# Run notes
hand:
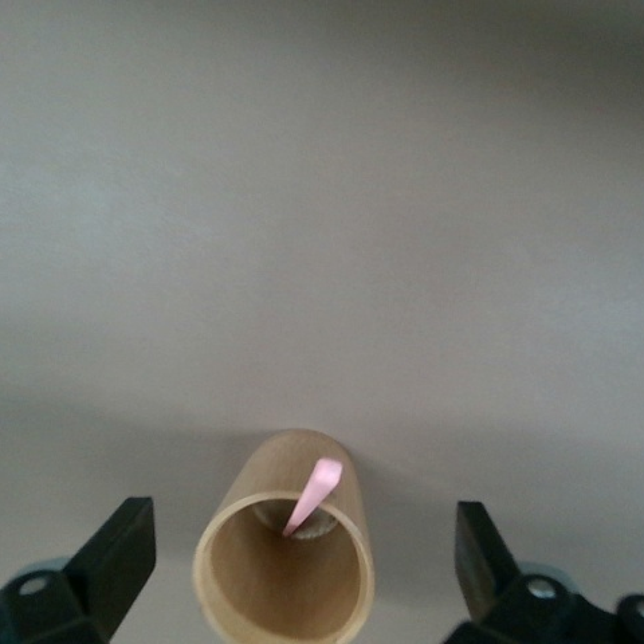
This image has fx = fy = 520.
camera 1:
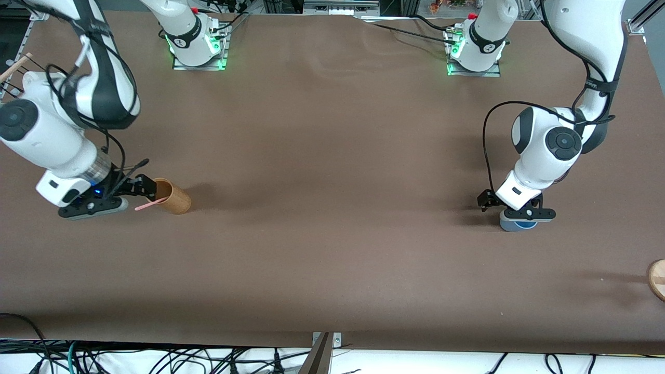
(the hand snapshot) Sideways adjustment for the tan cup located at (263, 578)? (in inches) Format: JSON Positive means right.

{"right_in": -1.3}

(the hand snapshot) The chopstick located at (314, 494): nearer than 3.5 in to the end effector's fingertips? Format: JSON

{"answer": true}

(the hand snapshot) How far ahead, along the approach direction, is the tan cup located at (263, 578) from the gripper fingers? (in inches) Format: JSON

{"answer_in": 4.4}

